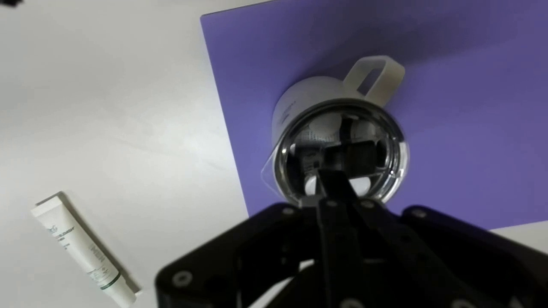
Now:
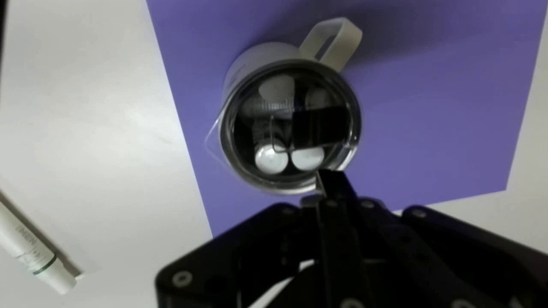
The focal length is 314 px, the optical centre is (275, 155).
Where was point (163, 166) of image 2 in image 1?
[216, 191]
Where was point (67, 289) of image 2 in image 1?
[128, 304]
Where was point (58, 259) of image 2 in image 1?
[121, 276]
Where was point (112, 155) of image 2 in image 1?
[172, 182]
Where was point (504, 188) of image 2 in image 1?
out of view
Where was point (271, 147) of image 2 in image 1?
hidden
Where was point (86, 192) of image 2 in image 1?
[148, 214]
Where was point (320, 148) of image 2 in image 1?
[366, 177]
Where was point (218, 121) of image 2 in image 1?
[273, 155]
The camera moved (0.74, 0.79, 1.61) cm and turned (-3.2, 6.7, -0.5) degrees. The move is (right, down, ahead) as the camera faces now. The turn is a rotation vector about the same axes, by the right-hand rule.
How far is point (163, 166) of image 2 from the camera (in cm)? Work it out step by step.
In image 1: (216, 191)
Lens distortion: small
Without the rotation = (216, 191) rotated by (3.2, -6.7, 0.5) degrees = (177, 173)
Parallax in x = 177 − 163 = 14 px
Pixels from centre = 177 − 275 = -98 px
Depth = (focal length × move right − pixels from centre × move ahead) / parallax = (314 × 0.74 − (-98) × 1.61) / 14 = (232.36 − (-157.78)) / 14 = 390.14 / 14 = 27.9 cm
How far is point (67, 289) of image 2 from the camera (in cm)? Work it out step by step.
In image 1: (128, 304)
Lens distortion: small
Without the rotation = (128, 304) rotated by (3.2, -6.7, 0.5) degrees = (84, 290)
Parallax in x = 84 − 67 = 17 px
Pixels from centre = 84 − 275 = -191 px
Depth = (focal length × move right − pixels from centre × move ahead) / parallax = (314 × 0.74 − (-191) × 1.61) / 17 = (232.36 − (-307.51)) / 17 = 539.87 / 17 = 31.8 cm
